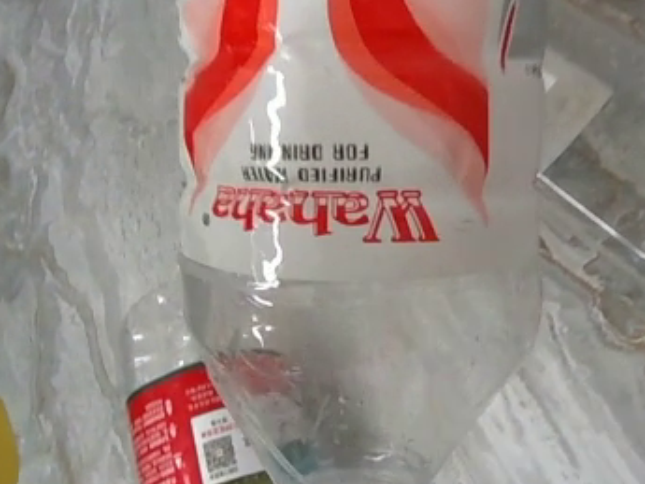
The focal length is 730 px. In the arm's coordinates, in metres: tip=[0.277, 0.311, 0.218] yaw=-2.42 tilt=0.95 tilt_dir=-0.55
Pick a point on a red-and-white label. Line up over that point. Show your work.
Red-and-white label: at (359, 109)
Spot straight below the gripper: (446, 438)
Offset right in the picture ≈ 0.001 m
Offset up in the picture ≈ 0.042 m
Picture right, in the arm's axes = (cos(yaw), sin(yaw)) = (cos(-2.42), sin(-2.42)) = (-0.751, -0.661)
Picture up, in the arm's axes = (-sin(yaw), cos(yaw)) = (0.661, -0.751)
Move = offset right * picture right + offset up * picture up = 0.001 * (-0.751, -0.661) + 0.042 * (0.661, -0.751) = (0.027, -0.032) m
Target = tip + move = (0.277, 0.311) + (0.027, -0.032) = (0.304, 0.279) m
Distance to move = sqrt(0.027^2 + (-0.032)^2) = 0.042 m
Lined up before the move (within 0.02 m)? 0.042 >= 0.02, so no
